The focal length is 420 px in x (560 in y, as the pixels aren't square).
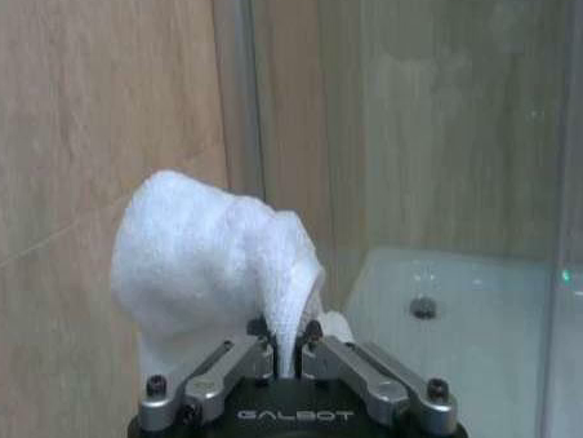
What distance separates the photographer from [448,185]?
0.49 m

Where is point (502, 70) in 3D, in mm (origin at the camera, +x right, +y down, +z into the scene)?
(216, -115, 443)

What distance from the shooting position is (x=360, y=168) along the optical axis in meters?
0.52

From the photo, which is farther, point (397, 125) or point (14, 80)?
point (397, 125)

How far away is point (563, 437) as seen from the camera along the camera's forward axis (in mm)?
514

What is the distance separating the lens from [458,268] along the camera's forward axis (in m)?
0.51

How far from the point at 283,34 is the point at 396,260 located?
0.829 feet

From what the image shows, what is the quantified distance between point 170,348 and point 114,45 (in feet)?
0.78

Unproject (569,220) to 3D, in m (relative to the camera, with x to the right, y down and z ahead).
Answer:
(0.284, 0.000, 0.452)

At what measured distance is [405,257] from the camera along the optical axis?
528mm

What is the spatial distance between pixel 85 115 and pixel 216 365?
0.26m

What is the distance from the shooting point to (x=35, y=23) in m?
0.29

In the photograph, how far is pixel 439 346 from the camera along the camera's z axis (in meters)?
0.54

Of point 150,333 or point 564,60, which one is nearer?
point 150,333

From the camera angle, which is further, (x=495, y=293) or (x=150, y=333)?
(x=495, y=293)

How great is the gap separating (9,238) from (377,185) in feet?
1.27

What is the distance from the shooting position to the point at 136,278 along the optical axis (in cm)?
20.4

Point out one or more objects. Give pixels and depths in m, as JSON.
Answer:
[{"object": "white used towel", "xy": [210, 265], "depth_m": 0.193}]
